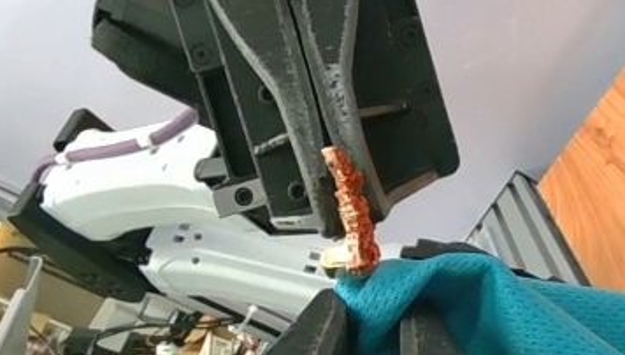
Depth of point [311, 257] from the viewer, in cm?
53.0 centimeters

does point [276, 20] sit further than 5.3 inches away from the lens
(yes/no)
Yes

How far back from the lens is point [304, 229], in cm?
22.1 centimeters

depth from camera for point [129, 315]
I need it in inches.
34.0 inches

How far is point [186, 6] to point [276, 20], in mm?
45 millimeters

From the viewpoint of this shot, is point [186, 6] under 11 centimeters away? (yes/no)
No

